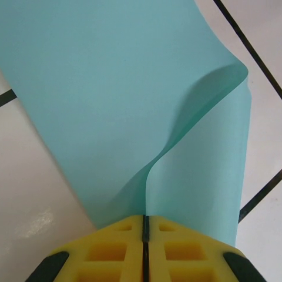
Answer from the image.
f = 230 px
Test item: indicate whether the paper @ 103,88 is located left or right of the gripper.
left
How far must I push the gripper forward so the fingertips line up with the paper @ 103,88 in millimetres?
31 mm
